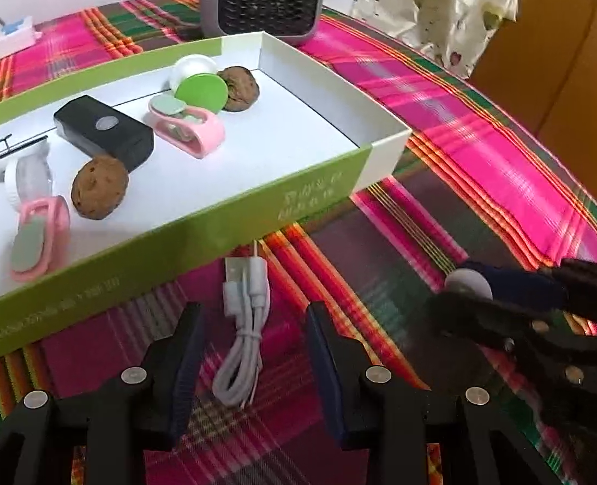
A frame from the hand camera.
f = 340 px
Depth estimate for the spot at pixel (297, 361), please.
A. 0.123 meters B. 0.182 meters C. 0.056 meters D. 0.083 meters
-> A
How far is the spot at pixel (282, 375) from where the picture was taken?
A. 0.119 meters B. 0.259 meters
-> A
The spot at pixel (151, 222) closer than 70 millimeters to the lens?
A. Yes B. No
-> B
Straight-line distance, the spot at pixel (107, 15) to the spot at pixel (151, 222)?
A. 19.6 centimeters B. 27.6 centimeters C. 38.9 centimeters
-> C
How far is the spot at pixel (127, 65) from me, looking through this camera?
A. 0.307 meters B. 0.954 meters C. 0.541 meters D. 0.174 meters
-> D
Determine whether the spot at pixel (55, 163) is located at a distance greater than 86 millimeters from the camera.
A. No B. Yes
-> B
